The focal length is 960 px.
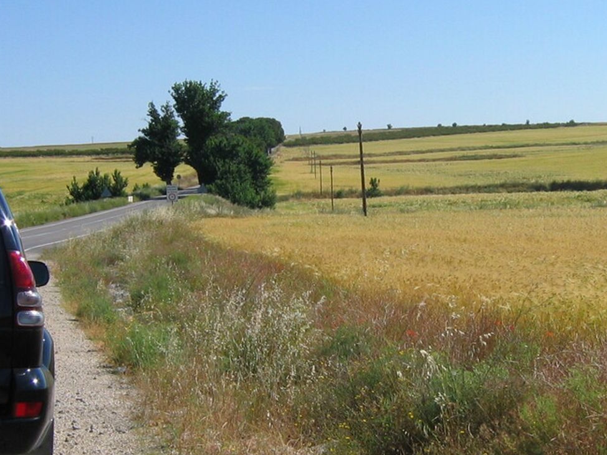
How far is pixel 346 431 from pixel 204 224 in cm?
3802

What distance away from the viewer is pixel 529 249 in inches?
1024

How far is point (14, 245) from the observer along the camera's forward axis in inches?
220

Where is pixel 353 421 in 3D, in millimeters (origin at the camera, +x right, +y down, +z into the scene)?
(437, 1695, 8257)

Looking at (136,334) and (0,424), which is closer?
(0,424)

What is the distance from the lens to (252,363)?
10.2 metres

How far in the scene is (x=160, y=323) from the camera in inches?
549

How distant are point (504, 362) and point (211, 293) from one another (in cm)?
775

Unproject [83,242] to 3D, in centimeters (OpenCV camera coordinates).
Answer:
(-746, 55, 3330)

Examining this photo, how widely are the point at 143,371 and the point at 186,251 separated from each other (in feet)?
49.5

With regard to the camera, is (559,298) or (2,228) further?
(559,298)

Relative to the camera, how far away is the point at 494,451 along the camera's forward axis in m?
6.87

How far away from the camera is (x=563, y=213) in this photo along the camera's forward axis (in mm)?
52982

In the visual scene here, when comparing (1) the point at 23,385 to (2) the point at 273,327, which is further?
(2) the point at 273,327

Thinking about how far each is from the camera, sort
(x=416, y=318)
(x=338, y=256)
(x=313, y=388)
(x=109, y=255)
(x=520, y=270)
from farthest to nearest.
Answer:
(x=109, y=255) > (x=338, y=256) > (x=520, y=270) > (x=416, y=318) > (x=313, y=388)

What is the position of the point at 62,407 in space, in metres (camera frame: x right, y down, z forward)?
(-2.27, 1.71, 9.16)

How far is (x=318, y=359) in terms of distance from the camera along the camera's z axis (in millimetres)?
10397

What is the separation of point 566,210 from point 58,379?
50048 millimetres

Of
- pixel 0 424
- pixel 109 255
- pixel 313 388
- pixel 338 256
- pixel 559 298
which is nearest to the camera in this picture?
pixel 0 424

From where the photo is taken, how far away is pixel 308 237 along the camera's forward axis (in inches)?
1322

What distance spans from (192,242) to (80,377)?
60.7ft

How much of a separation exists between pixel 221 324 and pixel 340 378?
2.20 meters

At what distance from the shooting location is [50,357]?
6.15 meters
